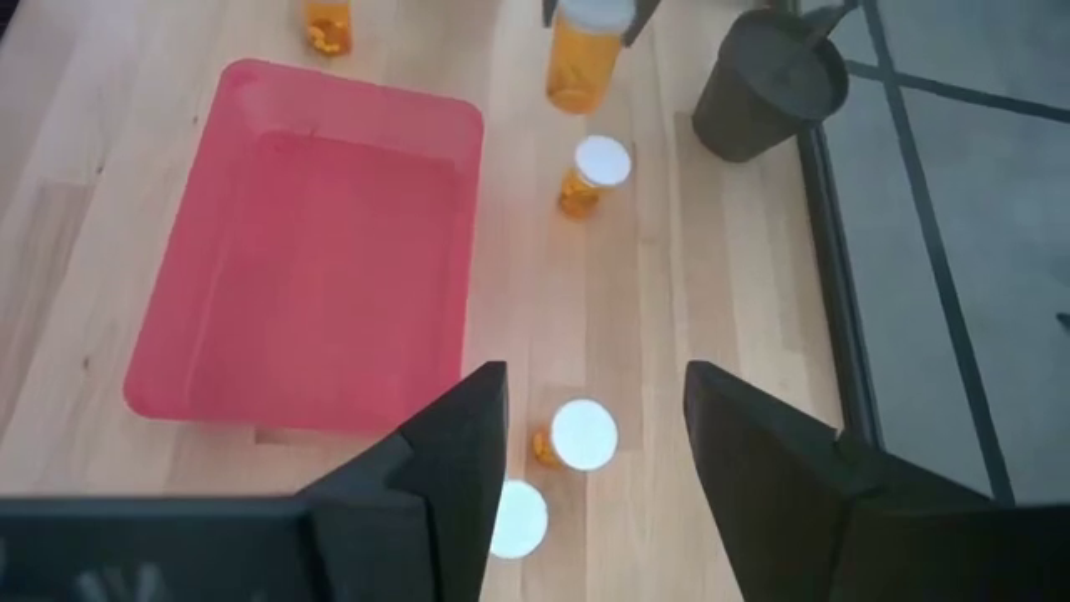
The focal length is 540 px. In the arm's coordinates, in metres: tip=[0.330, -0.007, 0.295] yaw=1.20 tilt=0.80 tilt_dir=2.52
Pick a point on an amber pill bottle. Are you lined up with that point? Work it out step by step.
Amber pill bottle: pixel (579, 67)
Going straight down, the gripper lands at: (439, 493)
Error right in the image ≈ 0.048 m
Error up in the image ≈ 0.227 m
Image right, in the arm's axes = (cos(yaw), sin(yaw)) = (cos(1.20), sin(1.20)) = (0.362, 0.932)
Image up, in the arm's axes = (-sin(yaw), cos(yaw)) = (-0.932, 0.362)
Move = error right * image right + error up * image up = 0.048 * (0.362, 0.932) + 0.227 * (-0.932, 0.362) = (-0.194, 0.127) m
Goal = tip + move = (0.330, -0.007) + (-0.194, 0.127) = (0.136, 0.120) m
Length of the move = sqrt((-0.194)^2 + 0.127^2) = 0.232 m
Lined up (within 0.02 m)? 0.232 >= 0.02, so no
